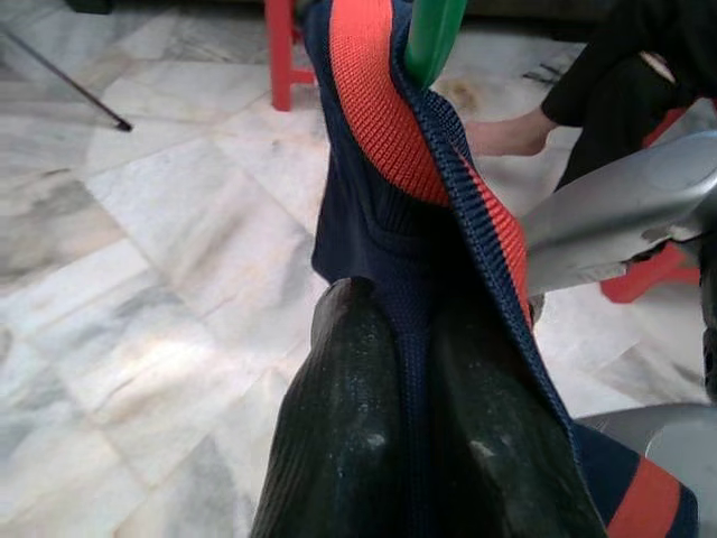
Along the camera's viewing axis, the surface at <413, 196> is 2.9 inches out.
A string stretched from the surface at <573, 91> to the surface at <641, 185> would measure 25.3 inches.
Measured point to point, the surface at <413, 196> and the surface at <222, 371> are 36.3 inches apart.
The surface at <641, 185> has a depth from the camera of 12.9 inches.
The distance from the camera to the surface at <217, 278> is 40.0 inches.
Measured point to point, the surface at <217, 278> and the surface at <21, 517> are 21.4 inches apart.
